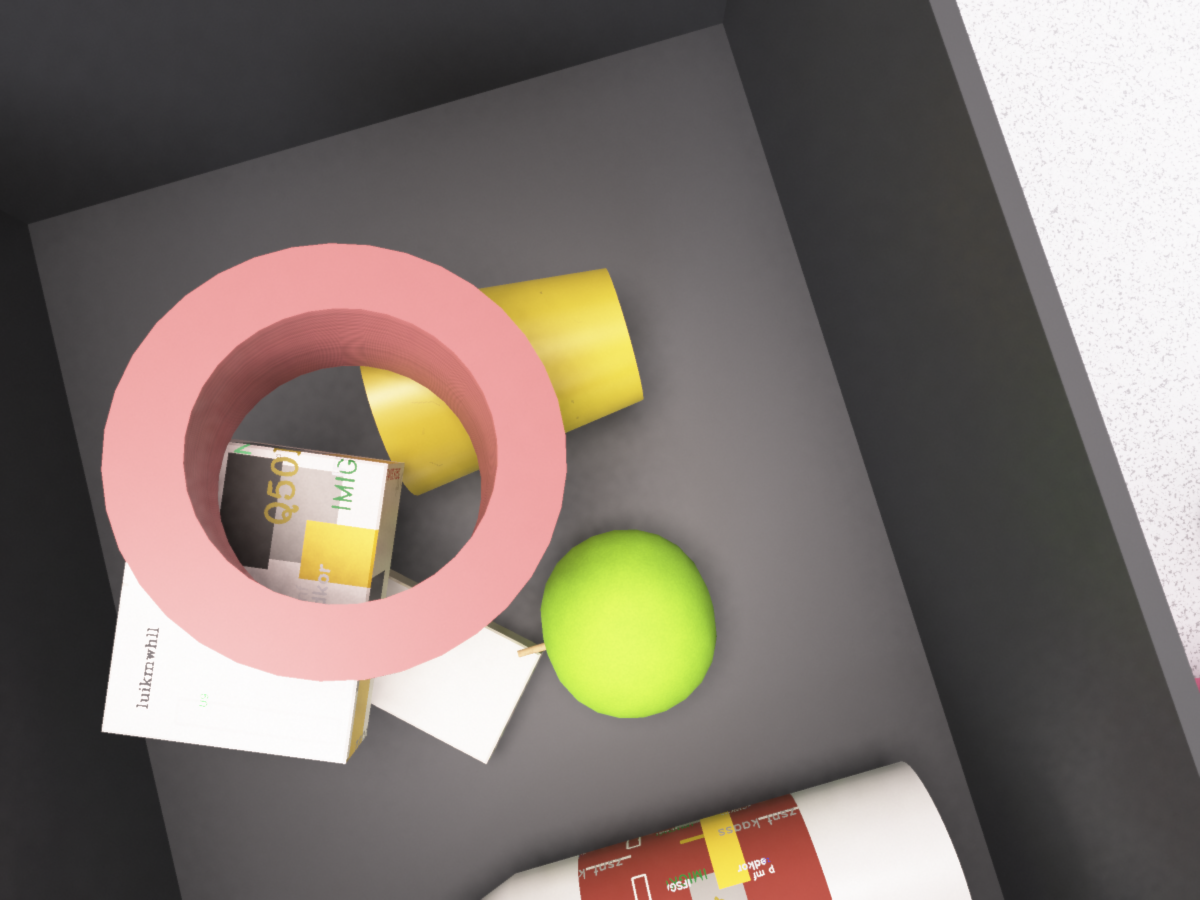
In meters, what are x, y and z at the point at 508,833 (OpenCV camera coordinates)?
(-0.034, 0.141, 0.351)

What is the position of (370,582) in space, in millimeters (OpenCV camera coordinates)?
(-67, 39, 280)

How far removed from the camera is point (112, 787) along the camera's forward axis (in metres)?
0.330

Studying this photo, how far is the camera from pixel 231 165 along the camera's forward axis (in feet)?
1.251

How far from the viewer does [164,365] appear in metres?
0.234

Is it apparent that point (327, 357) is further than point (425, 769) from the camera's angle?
No

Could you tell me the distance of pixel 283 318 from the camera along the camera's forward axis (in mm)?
243

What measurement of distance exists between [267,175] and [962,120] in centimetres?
27.6

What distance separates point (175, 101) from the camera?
328 millimetres

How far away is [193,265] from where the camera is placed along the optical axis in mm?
377

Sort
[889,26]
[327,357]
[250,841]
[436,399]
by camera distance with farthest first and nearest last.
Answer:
[250,841], [436,399], [327,357], [889,26]

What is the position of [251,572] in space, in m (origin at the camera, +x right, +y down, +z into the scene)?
(-0.102, 0.036, 0.279)

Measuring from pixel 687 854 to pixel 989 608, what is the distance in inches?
4.83

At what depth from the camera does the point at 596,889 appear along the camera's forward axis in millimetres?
303

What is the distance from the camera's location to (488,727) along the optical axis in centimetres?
33.6

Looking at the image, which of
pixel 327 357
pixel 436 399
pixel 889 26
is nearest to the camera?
pixel 889 26

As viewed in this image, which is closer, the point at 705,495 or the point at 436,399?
the point at 436,399

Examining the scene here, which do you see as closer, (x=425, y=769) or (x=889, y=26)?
(x=889, y=26)

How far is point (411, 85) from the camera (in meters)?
0.361

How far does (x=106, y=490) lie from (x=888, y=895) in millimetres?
247

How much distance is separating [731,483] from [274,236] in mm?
204

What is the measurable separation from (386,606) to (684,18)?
26.1cm

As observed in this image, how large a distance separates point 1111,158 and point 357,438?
1.031ft
